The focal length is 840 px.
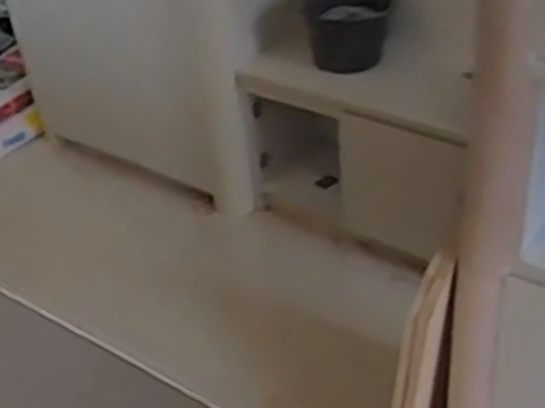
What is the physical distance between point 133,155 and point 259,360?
0.949 metres

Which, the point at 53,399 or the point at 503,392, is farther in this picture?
the point at 503,392

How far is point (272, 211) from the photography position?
261.7cm

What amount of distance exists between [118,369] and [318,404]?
112.1 cm

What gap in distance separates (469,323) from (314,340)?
2.326 feet

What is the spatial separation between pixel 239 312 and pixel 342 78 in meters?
0.727

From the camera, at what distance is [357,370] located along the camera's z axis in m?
2.053

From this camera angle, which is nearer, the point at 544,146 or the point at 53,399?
the point at 53,399

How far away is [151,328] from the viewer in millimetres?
2198

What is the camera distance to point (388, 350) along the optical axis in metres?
2.040

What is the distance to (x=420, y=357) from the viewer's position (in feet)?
4.463

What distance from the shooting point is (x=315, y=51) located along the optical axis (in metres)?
2.402

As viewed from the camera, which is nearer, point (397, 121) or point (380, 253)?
point (397, 121)

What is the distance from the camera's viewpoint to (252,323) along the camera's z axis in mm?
2164

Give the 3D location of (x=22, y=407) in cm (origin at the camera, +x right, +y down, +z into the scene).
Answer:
(-31.9, 26.0, 106.7)

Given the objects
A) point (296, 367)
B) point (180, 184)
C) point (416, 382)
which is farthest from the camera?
point (180, 184)

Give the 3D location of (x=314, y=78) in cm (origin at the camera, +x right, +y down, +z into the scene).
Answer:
(12.1, -36.4, 241.9)

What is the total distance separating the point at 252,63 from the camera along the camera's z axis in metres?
2.385

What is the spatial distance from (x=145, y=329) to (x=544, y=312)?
1.202m

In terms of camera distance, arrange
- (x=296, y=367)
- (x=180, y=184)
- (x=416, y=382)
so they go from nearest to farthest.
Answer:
(x=416, y=382)
(x=296, y=367)
(x=180, y=184)

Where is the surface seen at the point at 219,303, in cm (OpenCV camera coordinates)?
(-13.8, 26.2, 219.2)

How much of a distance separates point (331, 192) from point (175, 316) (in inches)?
26.99

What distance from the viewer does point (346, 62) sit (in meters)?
2.436
